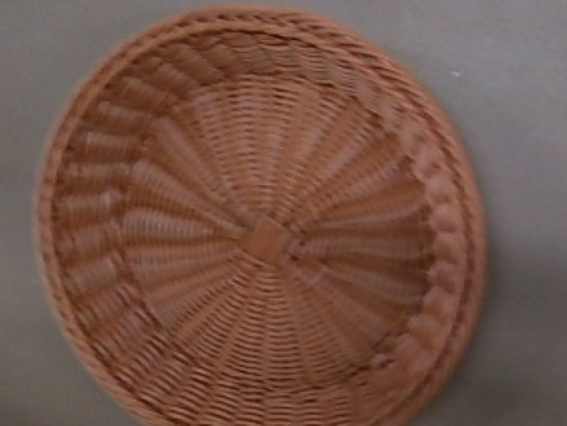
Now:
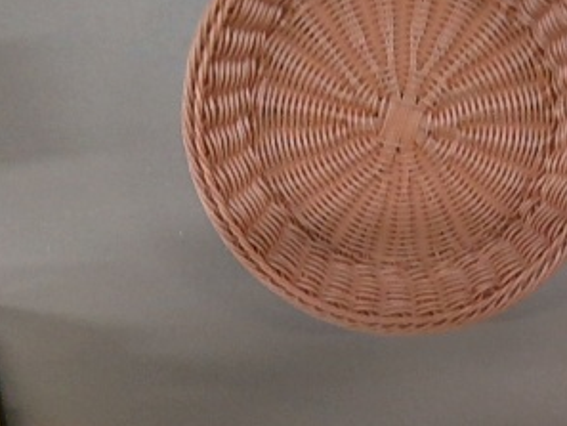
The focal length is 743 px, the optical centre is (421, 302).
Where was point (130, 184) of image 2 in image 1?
out of view
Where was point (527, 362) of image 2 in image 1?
out of view
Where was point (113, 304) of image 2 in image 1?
out of view
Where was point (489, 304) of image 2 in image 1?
out of view
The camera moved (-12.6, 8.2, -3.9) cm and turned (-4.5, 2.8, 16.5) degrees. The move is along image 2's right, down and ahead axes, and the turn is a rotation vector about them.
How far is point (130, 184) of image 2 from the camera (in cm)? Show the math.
Match in image 1: out of view, so can't triangulate
Estimated depth ≈ 56.0 cm
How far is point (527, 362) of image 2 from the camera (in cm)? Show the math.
Match in image 1: out of view, so can't triangulate
Estimated depth ≈ 61.4 cm
